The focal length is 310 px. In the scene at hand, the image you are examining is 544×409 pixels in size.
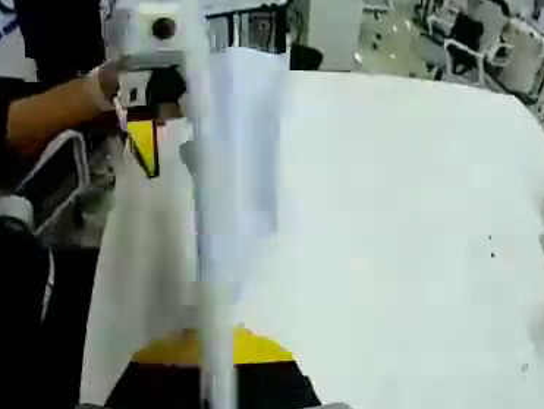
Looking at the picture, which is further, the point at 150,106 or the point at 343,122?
the point at 343,122

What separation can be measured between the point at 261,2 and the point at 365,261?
1.953 ft

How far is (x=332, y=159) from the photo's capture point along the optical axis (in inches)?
19.58

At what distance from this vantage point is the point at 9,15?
3.757 feet

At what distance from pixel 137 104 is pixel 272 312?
0.263 m

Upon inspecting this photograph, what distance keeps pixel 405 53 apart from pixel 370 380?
3021 millimetres

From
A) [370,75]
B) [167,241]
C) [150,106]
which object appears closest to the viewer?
[150,106]

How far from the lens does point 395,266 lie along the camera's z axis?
38.7cm

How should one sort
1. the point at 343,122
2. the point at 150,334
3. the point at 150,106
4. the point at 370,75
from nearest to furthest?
the point at 150,106 < the point at 150,334 < the point at 343,122 < the point at 370,75

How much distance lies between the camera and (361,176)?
47.9cm

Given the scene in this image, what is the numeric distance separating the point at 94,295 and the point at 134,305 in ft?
0.185

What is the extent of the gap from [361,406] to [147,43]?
1.402 ft

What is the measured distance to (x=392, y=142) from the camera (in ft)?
1.764

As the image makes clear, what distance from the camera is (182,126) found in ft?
1.720

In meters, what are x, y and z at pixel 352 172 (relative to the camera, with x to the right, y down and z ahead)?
(0.130, -0.050, 0.482)

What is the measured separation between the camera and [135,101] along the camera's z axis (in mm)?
248

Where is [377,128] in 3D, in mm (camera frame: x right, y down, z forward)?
(208, -142, 560)

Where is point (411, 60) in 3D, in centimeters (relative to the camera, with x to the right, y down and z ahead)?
(135.7, -128.3, 244.3)

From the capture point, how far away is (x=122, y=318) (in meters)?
0.313

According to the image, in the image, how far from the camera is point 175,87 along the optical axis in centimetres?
26.0

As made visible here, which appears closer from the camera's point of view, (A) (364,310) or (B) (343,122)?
(A) (364,310)

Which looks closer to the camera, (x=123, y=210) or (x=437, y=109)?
(x=123, y=210)

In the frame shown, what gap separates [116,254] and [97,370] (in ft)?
0.510
